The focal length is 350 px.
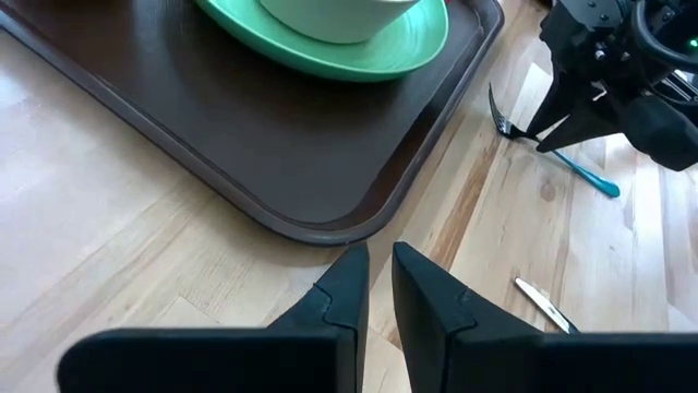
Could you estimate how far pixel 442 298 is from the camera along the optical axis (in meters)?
0.07

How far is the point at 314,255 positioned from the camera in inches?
8.54

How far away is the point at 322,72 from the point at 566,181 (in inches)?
11.02

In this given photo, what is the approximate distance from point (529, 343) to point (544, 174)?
0.36m

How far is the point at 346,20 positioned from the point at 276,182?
135mm

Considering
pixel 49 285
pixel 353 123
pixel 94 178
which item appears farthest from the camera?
pixel 353 123

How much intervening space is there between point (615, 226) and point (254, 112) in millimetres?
373

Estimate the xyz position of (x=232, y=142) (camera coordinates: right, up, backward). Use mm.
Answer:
(-76, 37, -227)

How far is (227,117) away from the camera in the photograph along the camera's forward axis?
23.4 cm

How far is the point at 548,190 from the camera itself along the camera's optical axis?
34.5 cm

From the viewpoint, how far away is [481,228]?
286 mm

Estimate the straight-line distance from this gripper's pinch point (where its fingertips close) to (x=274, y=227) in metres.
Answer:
0.10

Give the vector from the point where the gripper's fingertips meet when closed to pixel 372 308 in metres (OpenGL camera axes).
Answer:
(0.003, -0.048, -0.109)

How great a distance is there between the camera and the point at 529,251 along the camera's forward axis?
0.30 meters

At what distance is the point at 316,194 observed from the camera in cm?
23.4

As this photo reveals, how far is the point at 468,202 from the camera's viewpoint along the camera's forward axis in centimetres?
29.4

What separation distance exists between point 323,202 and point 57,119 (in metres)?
0.16

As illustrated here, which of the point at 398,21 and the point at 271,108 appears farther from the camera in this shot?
the point at 398,21

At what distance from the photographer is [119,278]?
0.564 ft

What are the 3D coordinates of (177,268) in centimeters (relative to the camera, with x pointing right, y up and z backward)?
(-9.1, -3.6, -18.4)

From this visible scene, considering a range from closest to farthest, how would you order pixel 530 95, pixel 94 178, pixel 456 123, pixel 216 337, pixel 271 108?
pixel 216 337
pixel 94 178
pixel 271 108
pixel 456 123
pixel 530 95

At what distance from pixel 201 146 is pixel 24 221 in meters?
0.09

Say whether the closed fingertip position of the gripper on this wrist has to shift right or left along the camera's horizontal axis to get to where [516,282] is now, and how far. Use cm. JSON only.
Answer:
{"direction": "right", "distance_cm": 11.8}

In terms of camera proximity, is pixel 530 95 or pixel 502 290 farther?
pixel 530 95

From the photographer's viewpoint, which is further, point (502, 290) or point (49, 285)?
point (502, 290)

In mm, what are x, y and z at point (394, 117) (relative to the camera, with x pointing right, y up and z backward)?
(36, 70, -298)

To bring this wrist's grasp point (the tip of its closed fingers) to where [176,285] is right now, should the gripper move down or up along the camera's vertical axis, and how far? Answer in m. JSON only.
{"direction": "down", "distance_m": 0.025}
